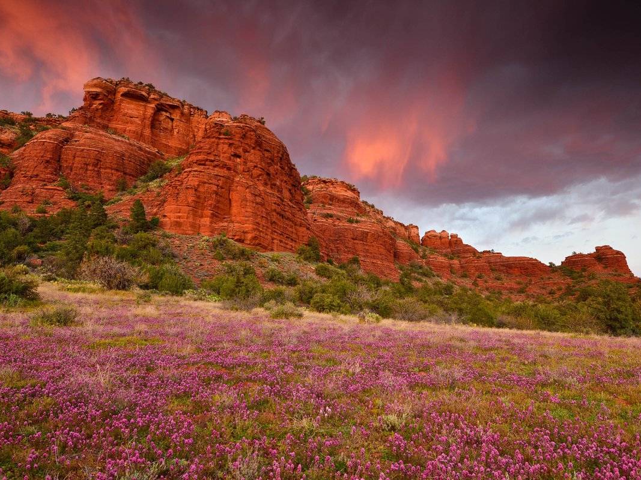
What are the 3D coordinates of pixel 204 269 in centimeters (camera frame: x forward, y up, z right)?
(3751, -376, -1467)

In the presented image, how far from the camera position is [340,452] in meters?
3.48

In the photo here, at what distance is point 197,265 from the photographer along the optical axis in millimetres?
37936

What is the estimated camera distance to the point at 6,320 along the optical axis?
939cm

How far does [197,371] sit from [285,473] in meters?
3.63

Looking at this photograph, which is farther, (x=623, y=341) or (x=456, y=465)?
(x=623, y=341)

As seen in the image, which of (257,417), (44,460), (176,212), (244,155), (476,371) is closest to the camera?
(44,460)

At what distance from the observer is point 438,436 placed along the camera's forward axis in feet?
12.5

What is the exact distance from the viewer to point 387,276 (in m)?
76.9

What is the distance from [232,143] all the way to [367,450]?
59.6 m

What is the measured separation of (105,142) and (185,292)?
5982 centimetres

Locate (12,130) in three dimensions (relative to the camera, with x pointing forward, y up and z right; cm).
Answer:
(7037, 2613, -7358)

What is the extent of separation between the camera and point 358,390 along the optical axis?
18.0 ft

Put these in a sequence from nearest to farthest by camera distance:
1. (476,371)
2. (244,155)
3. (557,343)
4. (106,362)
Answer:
(106,362) < (476,371) < (557,343) < (244,155)

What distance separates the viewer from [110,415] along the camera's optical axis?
13.0 ft

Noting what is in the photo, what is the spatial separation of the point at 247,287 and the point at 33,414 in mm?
23353

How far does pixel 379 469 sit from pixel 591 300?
4177 centimetres

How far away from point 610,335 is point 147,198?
6447 cm

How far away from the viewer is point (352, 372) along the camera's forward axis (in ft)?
21.5

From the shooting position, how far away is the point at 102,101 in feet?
253

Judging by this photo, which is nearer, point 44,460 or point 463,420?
point 44,460

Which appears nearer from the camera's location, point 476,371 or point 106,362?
point 106,362

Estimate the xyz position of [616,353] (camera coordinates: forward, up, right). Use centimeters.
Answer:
(1041, -392, 1017)
